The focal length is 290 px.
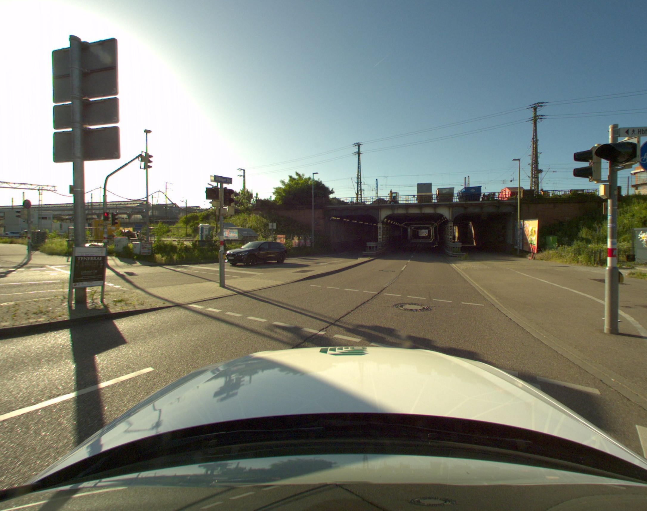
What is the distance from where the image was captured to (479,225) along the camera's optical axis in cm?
4709

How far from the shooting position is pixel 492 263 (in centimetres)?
1791

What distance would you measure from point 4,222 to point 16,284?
75.6 metres

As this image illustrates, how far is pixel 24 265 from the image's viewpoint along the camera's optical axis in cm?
1771

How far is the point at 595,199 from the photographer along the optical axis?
2553 cm

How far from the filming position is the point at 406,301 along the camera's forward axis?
7327mm

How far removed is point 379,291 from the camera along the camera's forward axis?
8730mm

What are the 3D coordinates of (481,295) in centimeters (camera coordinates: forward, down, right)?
(822, 113, 459)

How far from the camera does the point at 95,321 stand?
579 centimetres

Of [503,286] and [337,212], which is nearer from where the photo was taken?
[503,286]

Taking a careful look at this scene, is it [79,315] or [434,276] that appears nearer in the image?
[79,315]

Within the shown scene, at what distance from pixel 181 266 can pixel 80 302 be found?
1262 cm

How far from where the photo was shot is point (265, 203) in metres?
37.7

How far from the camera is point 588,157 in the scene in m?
4.42

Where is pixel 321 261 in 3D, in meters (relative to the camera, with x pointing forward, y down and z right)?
(21.96, 0.42, -0.10)

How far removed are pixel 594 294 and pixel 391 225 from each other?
119ft

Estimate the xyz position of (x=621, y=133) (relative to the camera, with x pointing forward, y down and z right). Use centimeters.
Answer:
(431, -195, 484)

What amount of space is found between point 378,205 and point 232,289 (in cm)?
2640

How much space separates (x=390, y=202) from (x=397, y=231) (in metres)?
21.0

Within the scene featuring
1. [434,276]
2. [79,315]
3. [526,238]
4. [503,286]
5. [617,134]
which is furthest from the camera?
[526,238]

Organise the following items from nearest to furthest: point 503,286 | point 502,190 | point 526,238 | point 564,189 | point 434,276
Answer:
point 503,286 < point 434,276 < point 526,238 < point 564,189 < point 502,190

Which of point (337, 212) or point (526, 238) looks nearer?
point (526, 238)

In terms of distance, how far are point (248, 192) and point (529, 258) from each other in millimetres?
49865
